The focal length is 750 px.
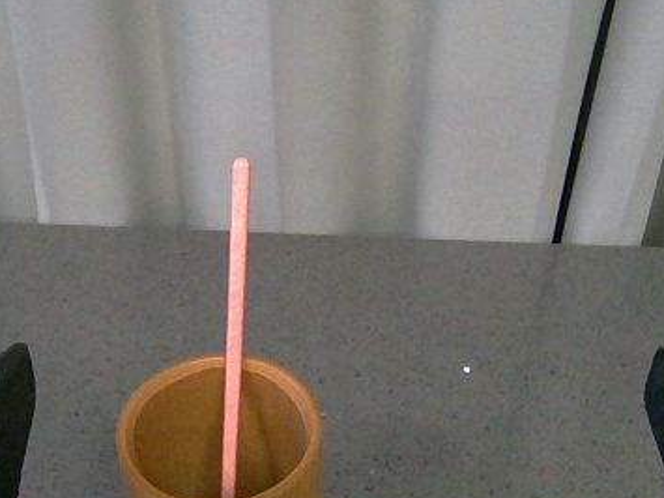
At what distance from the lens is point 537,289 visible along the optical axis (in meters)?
0.600

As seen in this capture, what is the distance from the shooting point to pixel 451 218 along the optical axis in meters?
0.653

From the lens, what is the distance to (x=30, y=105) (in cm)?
58.6

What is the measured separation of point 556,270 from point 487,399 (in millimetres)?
169

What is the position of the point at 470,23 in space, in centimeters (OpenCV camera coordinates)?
(10.2, -16.7, 55.0)

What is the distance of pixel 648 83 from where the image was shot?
0.575 m

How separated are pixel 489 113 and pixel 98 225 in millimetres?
351

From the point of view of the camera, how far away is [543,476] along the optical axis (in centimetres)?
44.9

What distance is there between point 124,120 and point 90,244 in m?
0.111

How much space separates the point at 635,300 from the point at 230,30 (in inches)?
14.61

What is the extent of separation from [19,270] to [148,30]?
22.4 centimetres

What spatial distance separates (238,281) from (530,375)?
0.277 meters

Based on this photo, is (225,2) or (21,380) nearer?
(21,380)

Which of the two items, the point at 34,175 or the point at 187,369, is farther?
the point at 34,175

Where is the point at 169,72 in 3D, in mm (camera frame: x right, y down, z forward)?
(-137, -149, 610)

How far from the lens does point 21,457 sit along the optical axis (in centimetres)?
9.4

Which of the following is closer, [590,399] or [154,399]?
[154,399]

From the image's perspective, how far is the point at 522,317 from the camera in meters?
0.570

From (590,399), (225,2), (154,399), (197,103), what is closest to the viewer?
(154,399)

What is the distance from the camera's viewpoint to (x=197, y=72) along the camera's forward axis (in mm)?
586

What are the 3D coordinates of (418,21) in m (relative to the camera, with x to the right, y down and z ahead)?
(0.066, -0.176, 0.573)

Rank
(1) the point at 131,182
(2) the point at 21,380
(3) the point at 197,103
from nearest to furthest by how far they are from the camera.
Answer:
(2) the point at 21,380 → (3) the point at 197,103 → (1) the point at 131,182

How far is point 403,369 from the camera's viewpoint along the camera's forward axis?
0.518 meters
